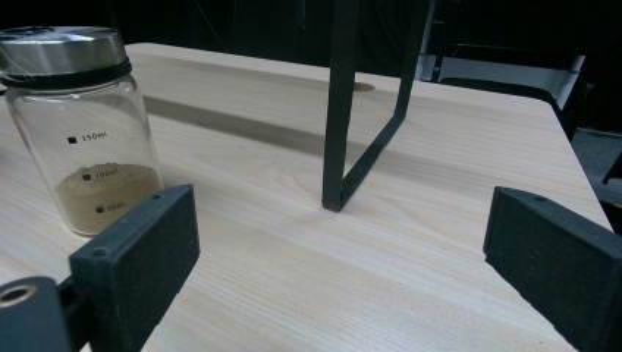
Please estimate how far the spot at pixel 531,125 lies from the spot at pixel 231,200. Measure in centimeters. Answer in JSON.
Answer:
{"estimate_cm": 28.5}
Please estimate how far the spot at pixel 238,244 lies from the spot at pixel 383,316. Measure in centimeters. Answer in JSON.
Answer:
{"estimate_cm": 7.0}
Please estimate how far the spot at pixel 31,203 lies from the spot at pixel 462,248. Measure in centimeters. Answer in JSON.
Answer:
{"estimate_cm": 22.0}
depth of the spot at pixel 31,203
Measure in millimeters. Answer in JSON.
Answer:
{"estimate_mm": 167}
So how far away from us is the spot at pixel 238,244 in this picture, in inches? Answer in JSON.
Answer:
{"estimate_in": 5.8}
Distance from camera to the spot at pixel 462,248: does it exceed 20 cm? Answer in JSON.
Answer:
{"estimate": false}
